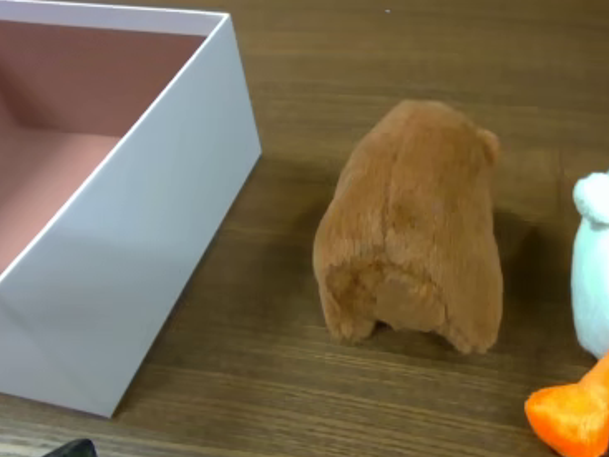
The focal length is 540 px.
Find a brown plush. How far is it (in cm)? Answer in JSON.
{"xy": [405, 261], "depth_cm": 20.5}
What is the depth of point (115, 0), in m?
0.52
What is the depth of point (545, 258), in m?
0.29
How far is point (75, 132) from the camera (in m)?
0.37
